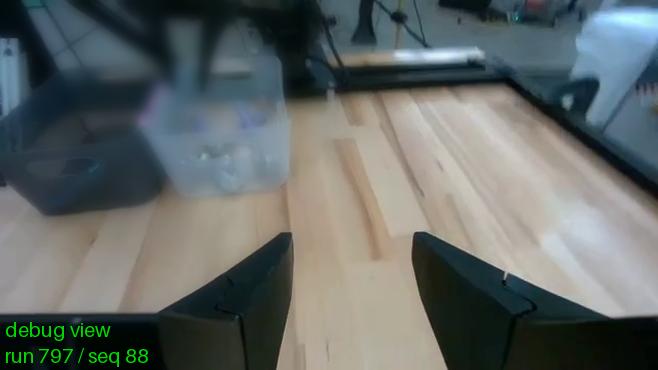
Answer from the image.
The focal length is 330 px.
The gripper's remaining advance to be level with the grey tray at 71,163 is 19.5 cm.
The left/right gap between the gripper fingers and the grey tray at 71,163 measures 24.7 cm to the left.
